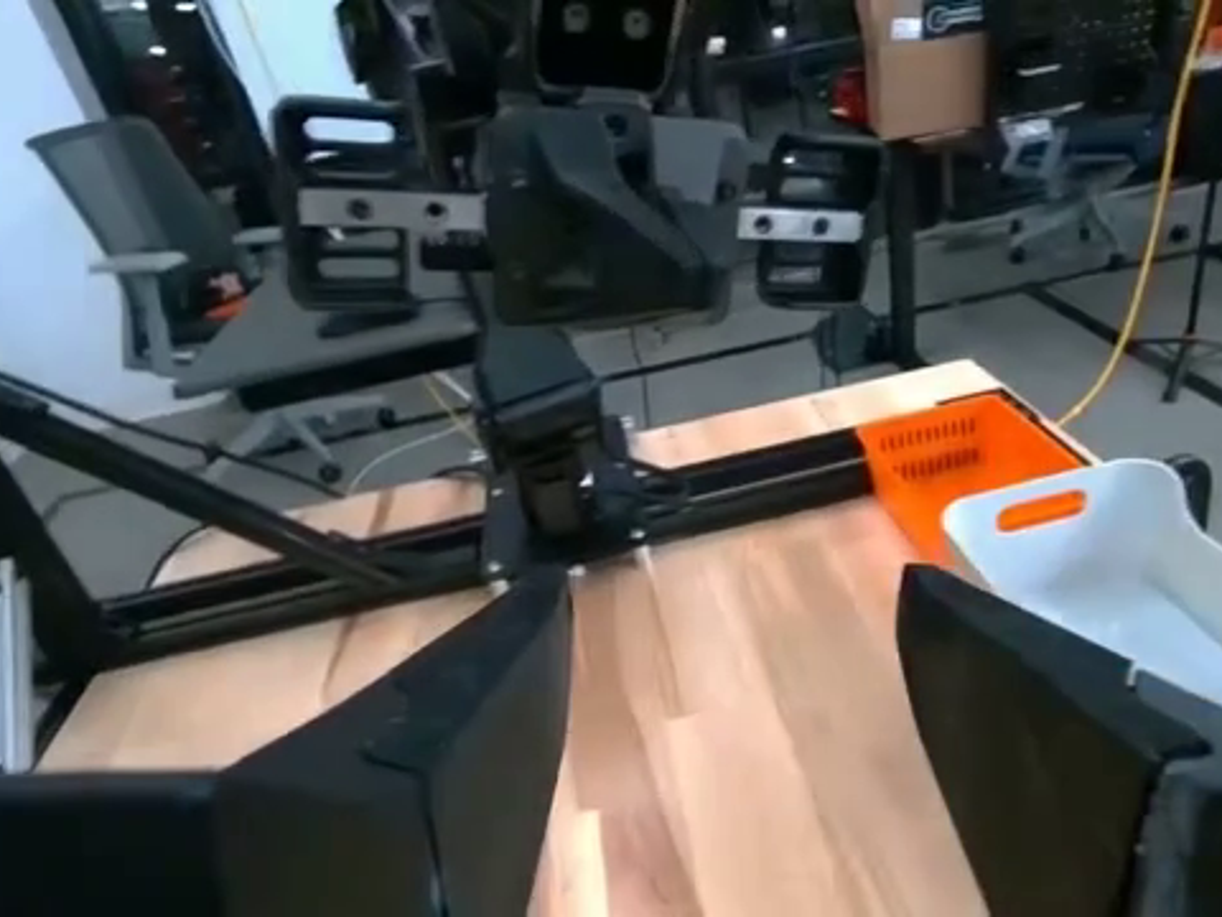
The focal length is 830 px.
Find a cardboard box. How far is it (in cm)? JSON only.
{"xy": [945, 59], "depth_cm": 203.5}
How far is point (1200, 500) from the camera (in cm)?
54.6
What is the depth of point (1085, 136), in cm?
314.7
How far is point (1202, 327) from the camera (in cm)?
262.5
